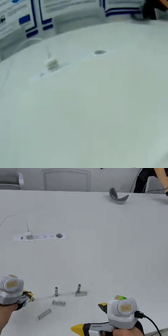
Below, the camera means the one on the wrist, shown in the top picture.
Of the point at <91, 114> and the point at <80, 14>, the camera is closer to the point at <91, 114>.
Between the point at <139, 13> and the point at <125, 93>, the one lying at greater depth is the point at <139, 13>.
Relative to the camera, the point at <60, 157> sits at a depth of 17.8 centimeters.
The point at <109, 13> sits 208.3 centimeters from the camera.
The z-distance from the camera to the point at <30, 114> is 27.6 centimeters.
